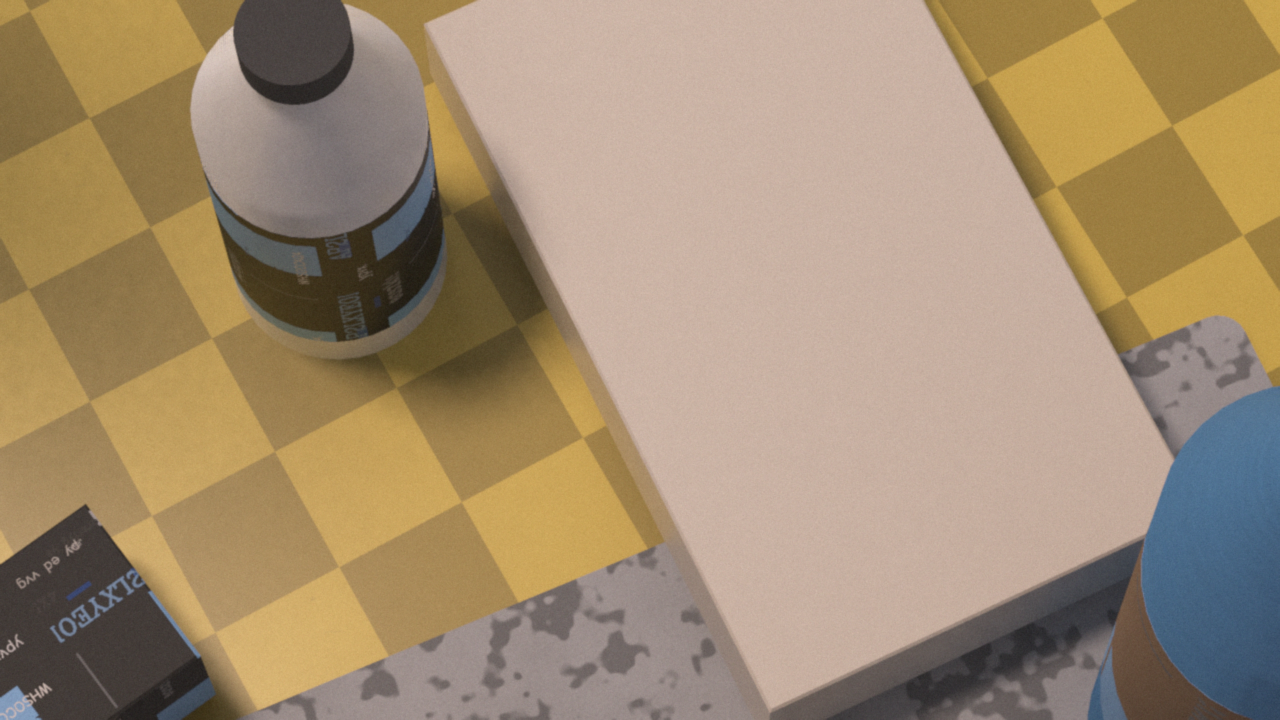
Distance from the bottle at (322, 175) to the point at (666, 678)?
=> Approx. 0.18 meters.
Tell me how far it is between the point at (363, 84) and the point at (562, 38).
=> Approx. 0.12 meters.
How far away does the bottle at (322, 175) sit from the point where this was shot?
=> Approx. 1.12 meters.
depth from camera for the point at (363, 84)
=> Approx. 1.11 meters.
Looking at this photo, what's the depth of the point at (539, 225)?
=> Approx. 1.21 meters.
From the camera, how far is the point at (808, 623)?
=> Approx. 1.17 meters.
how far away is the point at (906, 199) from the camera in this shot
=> Approx. 1.21 meters.
